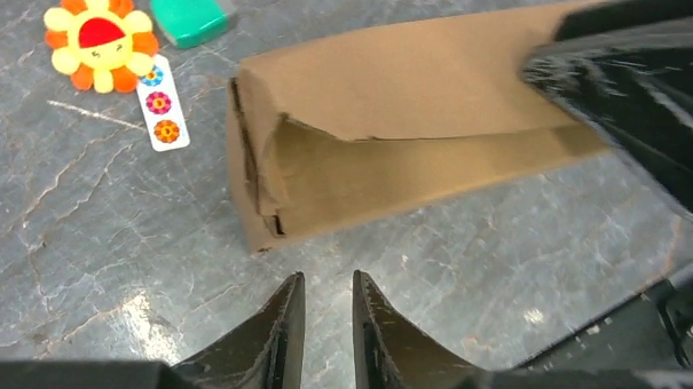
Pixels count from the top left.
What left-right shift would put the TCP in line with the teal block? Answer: Left 10 cm
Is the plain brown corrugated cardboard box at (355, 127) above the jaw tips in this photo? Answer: Yes
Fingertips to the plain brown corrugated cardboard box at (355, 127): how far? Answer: Approx. 5 cm
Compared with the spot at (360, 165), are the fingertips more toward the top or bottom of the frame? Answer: Bottom
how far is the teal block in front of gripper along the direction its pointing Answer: Approx. 24 cm
